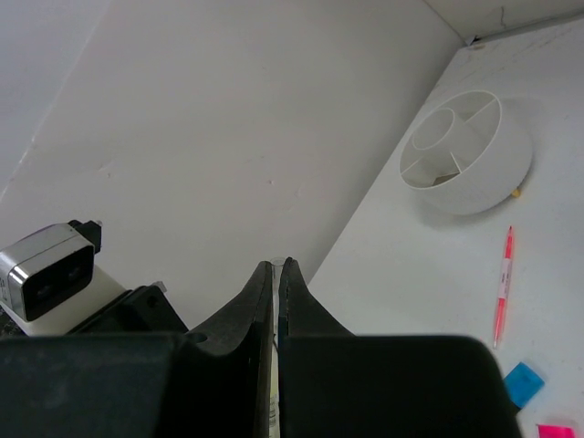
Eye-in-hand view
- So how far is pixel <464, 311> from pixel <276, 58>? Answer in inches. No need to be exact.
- approx. 20 in
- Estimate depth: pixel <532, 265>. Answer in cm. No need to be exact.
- approx. 39 cm
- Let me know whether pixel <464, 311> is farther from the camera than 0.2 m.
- yep
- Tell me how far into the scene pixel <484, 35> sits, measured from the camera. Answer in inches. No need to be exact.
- approx. 27 in
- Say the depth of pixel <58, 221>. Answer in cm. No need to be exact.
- approx. 62 cm
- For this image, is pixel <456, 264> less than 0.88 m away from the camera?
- yep
